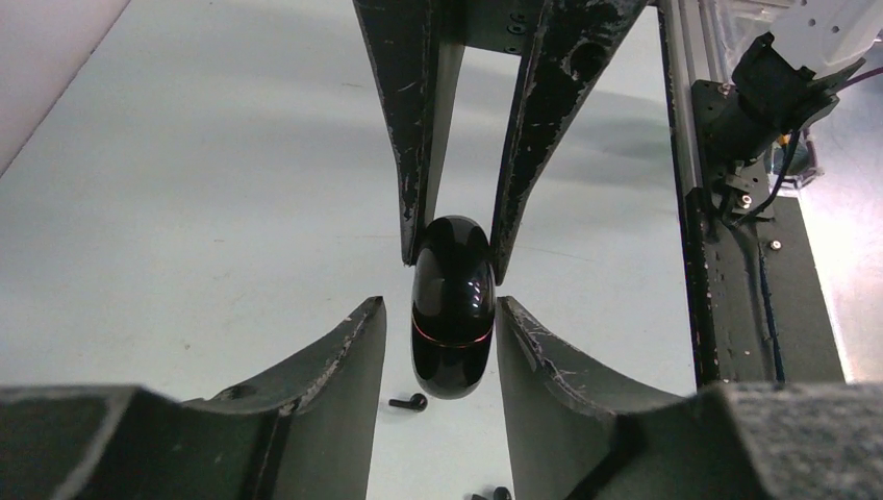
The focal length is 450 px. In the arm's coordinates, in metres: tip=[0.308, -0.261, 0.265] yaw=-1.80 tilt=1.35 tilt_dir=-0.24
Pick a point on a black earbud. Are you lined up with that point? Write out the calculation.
Black earbud: at (414, 406)
Spot straight below the gripper: (439, 308)
Gap right in the picture ≈ -0.013 m
Gap up in the picture ≈ 0.005 m (as if seen from straight overhead; perspective puts the point's pixel below the landing spot)
Picture right, in the arm's axes = (cos(yaw), sin(yaw)) = (cos(-1.80), sin(-1.80)) = (-0.227, -0.974)
Picture up, in the arm's axes = (-sin(yaw), cos(yaw)) = (0.974, -0.227)
Move = gap right × picture right + gap up × picture up = -0.013 × (-0.227, -0.974) + 0.005 × (0.974, -0.227) = (0.008, 0.012) m
Target = tip + move = (0.308, -0.261) + (0.008, 0.012) = (0.316, -0.249) m
Length of the move = √(0.008² + 0.012²) = 0.014 m
Lined up (within 0.02 m)? 0.014 < 0.02, so yes
